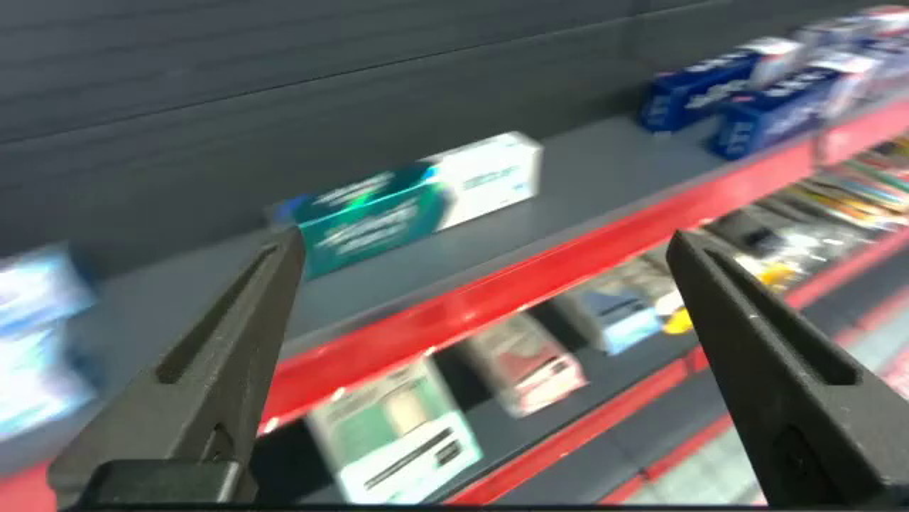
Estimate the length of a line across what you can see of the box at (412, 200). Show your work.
Physical size ~ 5.7 cm
Endpoints: (402, 169), (424, 236)
Size in pixels = sqrt((424 - 402)**2 + (236 - 169)**2) = 71 px
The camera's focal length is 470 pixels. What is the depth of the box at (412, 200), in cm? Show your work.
Depth = focal length * physical size / size in pixels = 470 * 5.7 / 71 = 37.7 cm
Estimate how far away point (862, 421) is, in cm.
7.5
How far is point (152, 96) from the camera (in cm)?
44.3
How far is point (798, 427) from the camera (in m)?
0.083
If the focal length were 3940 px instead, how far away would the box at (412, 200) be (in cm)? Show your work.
Depth = focal length * physical size / size in pixels = 3940 * 5.7 / 71 = 316.3 cm
